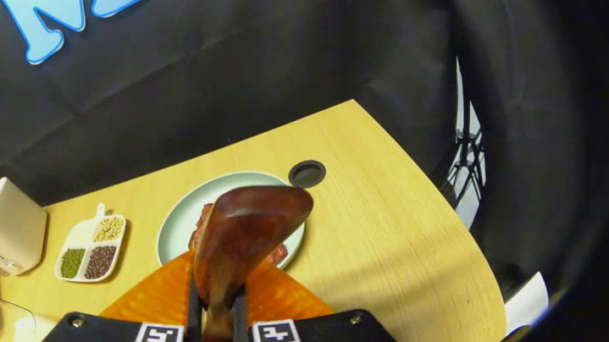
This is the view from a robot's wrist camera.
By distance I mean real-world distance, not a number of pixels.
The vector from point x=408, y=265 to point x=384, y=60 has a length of 46.3 cm.
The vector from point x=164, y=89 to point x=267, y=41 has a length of 24.1 cm.
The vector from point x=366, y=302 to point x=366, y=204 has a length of 13.7 cm.
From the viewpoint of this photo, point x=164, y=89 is 48.0 cm away.
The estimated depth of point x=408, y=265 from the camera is 26.3 cm.
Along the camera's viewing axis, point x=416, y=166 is 35.1 cm out.
